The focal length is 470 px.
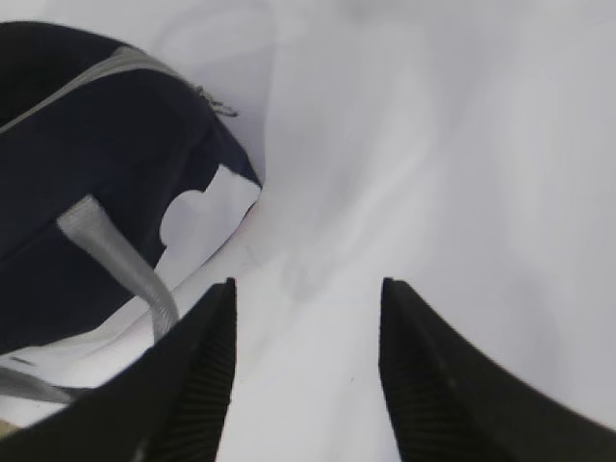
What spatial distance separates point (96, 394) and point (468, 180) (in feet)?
1.208

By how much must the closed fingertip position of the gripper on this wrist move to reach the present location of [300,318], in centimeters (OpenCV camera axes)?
(-0.7, 6.4, 28.0)

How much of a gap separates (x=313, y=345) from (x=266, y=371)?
0.046 meters

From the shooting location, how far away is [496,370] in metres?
0.080

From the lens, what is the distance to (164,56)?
1.481 feet

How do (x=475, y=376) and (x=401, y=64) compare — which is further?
(x=401, y=64)

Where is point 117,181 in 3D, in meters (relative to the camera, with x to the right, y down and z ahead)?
(-0.086, -0.014, 0.212)

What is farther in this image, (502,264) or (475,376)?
(502,264)

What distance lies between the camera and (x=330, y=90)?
424 millimetres

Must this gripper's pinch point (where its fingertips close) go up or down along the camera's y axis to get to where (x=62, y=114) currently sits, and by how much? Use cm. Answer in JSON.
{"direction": "up", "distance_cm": 6.7}

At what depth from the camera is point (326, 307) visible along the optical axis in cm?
39.9

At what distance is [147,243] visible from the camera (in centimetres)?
24.7

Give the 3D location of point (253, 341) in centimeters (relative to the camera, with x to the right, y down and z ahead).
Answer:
(-4.8, 10.9, 40.4)

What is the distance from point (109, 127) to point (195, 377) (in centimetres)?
15.7

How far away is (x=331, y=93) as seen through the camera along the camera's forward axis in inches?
16.69

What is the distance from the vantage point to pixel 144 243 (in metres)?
0.242

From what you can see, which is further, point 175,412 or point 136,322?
point 136,322

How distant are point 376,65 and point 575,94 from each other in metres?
0.166

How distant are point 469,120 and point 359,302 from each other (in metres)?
0.181

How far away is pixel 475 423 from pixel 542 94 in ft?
1.304

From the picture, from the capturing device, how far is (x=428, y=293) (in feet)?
1.279

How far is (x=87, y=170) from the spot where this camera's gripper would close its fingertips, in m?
0.132

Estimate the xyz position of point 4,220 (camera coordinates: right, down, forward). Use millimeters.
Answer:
(-121, 3, 188)

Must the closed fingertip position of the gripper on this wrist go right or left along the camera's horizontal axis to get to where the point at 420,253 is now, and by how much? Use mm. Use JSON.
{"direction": "right", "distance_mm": 93}

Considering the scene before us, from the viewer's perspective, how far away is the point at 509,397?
0.232 feet
